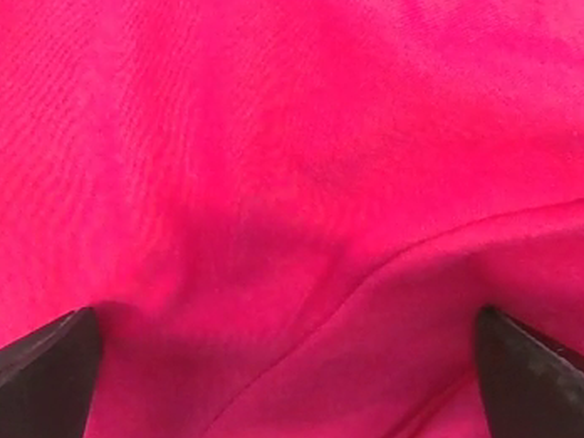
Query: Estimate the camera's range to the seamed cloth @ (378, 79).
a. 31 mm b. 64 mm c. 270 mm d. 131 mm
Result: d
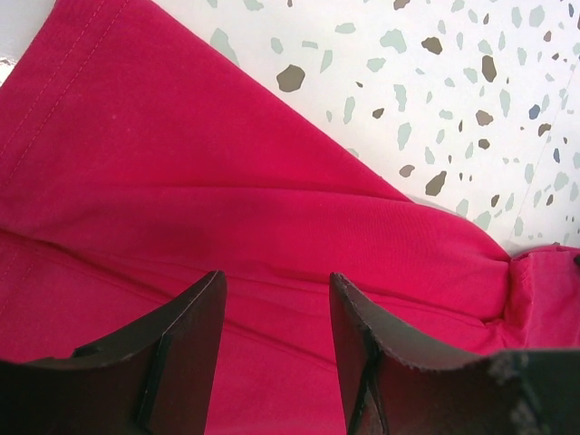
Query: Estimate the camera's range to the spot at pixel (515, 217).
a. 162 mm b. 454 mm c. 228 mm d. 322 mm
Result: d
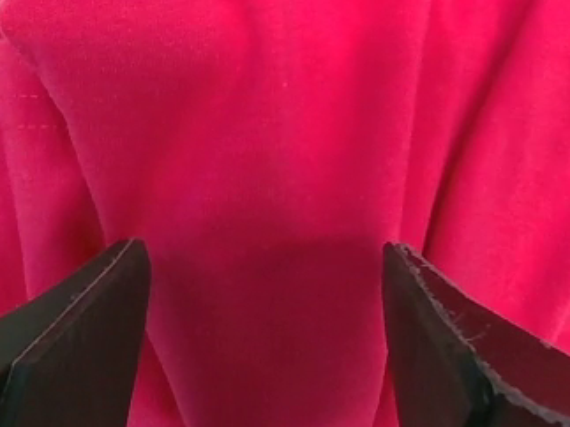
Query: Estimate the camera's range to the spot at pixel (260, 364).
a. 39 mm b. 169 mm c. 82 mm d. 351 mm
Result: b
